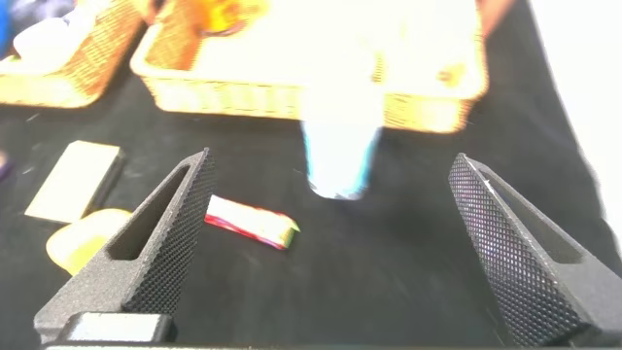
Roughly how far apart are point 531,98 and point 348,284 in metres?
0.320

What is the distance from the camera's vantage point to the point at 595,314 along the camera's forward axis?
0.067m

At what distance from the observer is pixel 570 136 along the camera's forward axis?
35.3 centimetres

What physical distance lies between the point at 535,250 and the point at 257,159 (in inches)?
12.56

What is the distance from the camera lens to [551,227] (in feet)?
0.292

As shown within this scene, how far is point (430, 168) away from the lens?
349mm

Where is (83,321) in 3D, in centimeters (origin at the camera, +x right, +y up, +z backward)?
(-4.7, -3.0, -6.5)

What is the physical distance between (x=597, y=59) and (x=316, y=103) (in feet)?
1.308

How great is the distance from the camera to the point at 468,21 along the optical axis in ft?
1.233

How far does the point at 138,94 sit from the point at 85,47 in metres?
0.085

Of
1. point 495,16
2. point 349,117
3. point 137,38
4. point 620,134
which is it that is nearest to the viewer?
point 349,117

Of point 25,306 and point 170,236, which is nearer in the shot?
point 170,236

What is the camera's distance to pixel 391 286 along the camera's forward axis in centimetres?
29.5

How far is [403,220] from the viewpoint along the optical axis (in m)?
0.324

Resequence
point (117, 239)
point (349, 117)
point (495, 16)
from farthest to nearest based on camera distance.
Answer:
1. point (495, 16)
2. point (349, 117)
3. point (117, 239)

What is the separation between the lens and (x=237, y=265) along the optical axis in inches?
12.48

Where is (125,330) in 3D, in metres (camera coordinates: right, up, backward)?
(-0.039, -0.032, -0.066)

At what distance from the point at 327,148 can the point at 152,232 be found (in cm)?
18.5

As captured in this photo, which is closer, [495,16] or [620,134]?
[620,134]

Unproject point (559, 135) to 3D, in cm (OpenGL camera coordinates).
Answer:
(28.5, 4.8, -35.5)

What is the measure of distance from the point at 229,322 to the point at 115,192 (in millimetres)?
206

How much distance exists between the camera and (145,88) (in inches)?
17.51

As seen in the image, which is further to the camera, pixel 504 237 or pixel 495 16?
pixel 495 16
